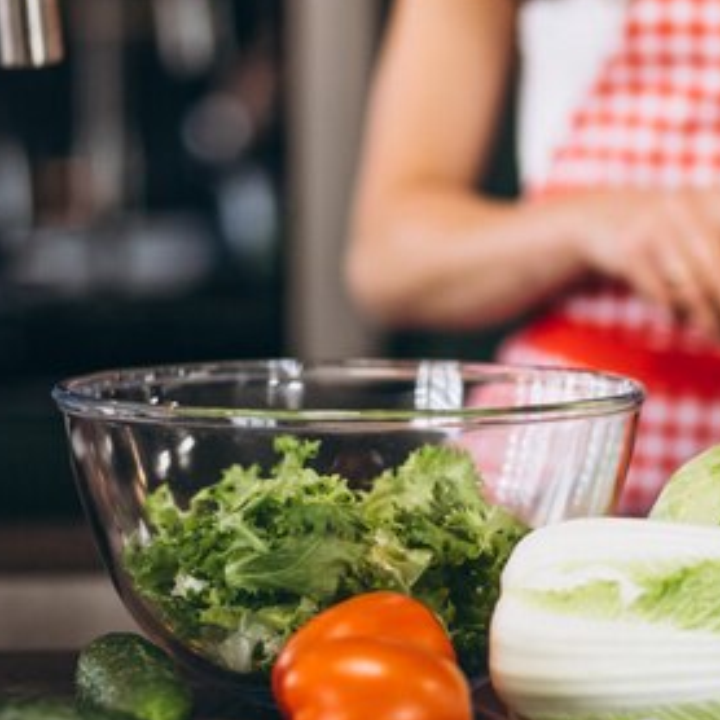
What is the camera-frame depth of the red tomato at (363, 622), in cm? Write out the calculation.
Edges: (271, 685), (446, 629)
Actual span across the line of sight ≈ 8.4 cm
Span in pixels = √((446 - 271)² + (685 - 629)²) = 184 px
Focal length ≈ 2310 px
Distance from the camera = focal length · actual span / span in pixels = 2310 · 8.4 / 184 = 105.5 cm
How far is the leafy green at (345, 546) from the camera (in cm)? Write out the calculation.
Edges: (121, 556), (512, 551)
Actual span across the line of sight ≈ 19.2 cm
Span in pixels = √((512 - 121)² + (556 - 551)²) = 391 px
Distance from the camera = focal length · actual span / span in pixels = 2310 · 19.2 / 391 = 113.4 cm
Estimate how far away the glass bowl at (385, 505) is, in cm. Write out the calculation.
Edges: (69, 464), (630, 464)
Actual span across the line of sight ≈ 27.8 cm
Span in pixels = 630 - 69 = 561 px
Distance from the camera = focal length · actual span / span in pixels = 2310 · 27.8 / 561 = 114.5 cm
